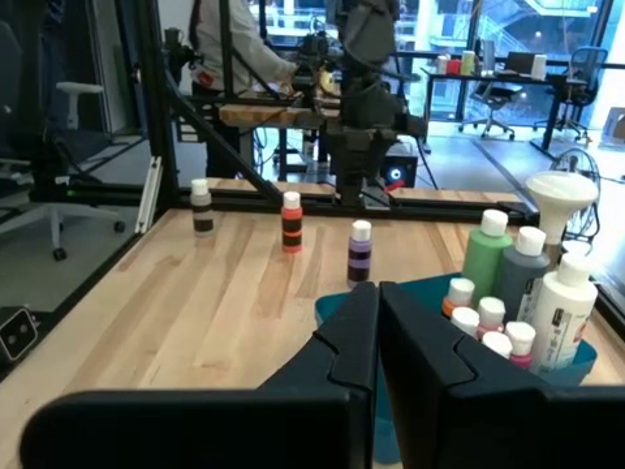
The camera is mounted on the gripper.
Query: Tell me the distance between the camera and the point at (432, 440).
(A) 0.019 meters
(B) 0.029 meters
(C) 0.065 meters
(D) 0.043 meters
Result: (C) 0.065 meters
Query: Which lies at a shorter distance from the camera: the point at (27, 106) or the point at (412, 418)?
(A) the point at (412, 418)
(B) the point at (27, 106)
Result: (A) the point at (412, 418)
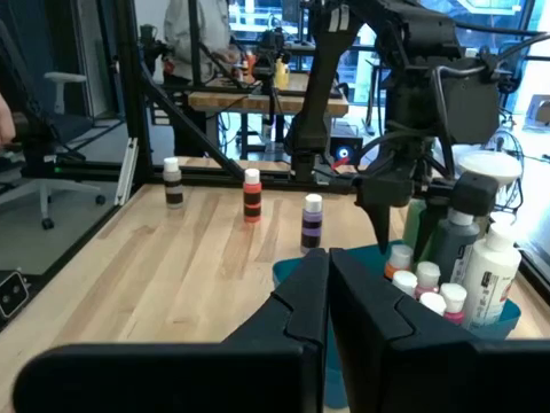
Query: Tell me the distance between the camera and the point at (359, 326).
(A) 0.140 meters
(B) 0.073 meters
Result: (B) 0.073 meters
Query: Which lies at a shorter distance from the camera: the point at (539, 199) or the point at (235, 218)?
(A) the point at (235, 218)
(B) the point at (539, 199)
Result: (A) the point at (235, 218)
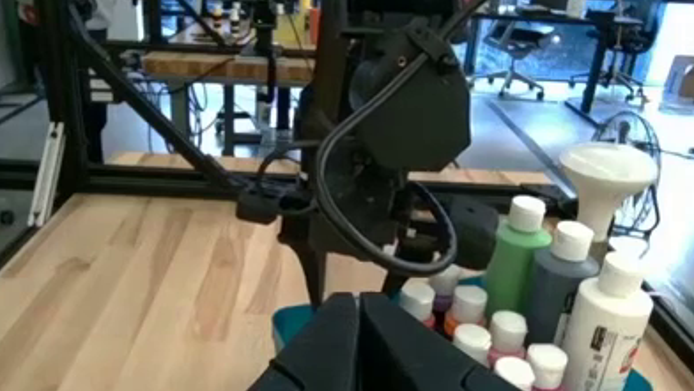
Query: Tell me the distance between the camera and the point at (611, 7).
(A) 4.066 meters
(B) 7.007 meters
Result: (A) 4.066 meters
Query: Which lies at a shorter distance from the camera: the point at (55, 168) or the point at (553, 379)?
(A) the point at (553, 379)
(B) the point at (55, 168)
Result: (A) the point at (553, 379)
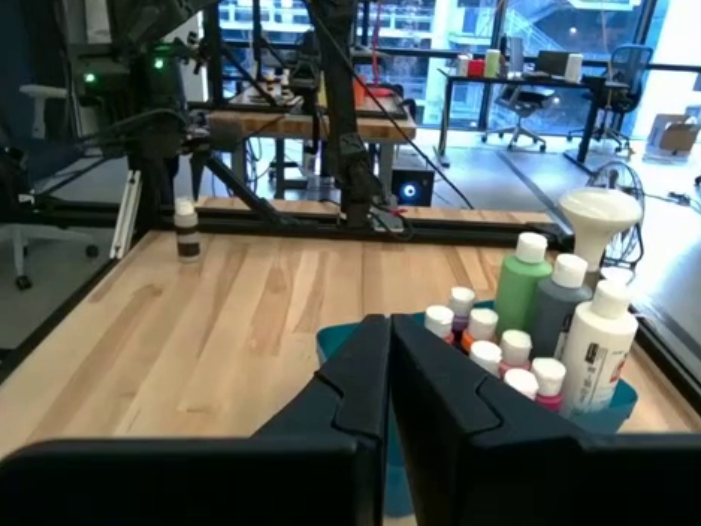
Query: Tell me the distance between the camera and the point at (571, 41).
(A) 4.128 meters
(B) 1.469 meters
(C) 2.463 meters
Result: (A) 4.128 meters
Query: Which lies at a shorter distance from the camera: the point at (66, 432) or the point at (374, 404)?
(A) the point at (374, 404)
(B) the point at (66, 432)
Result: (A) the point at (374, 404)
